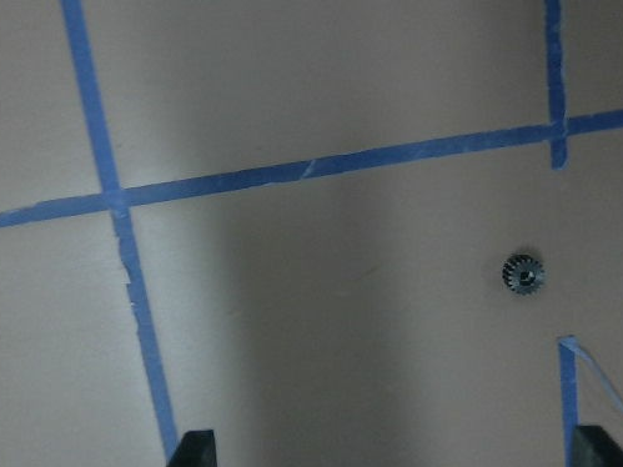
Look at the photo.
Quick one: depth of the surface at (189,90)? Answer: It's roughly 12.0 inches from the lens.
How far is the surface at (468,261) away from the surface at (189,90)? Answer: 7.1 inches
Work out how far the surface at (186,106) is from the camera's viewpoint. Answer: Approximately 12.1 inches.
